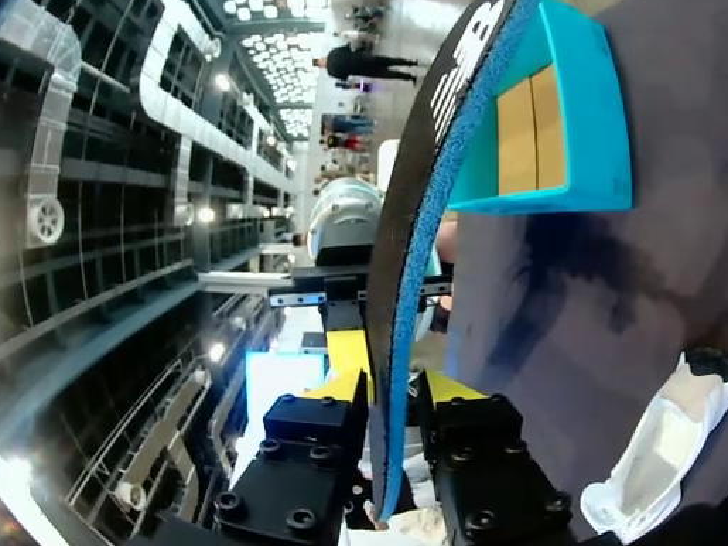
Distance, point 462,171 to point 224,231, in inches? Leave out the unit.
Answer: 312.2
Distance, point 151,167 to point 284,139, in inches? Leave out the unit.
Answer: 152.2
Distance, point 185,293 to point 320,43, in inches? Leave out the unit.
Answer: 271.2
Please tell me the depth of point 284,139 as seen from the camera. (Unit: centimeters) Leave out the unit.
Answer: 749.0
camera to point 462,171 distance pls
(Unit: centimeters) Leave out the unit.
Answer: 59.3
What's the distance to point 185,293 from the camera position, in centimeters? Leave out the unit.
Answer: 586.3
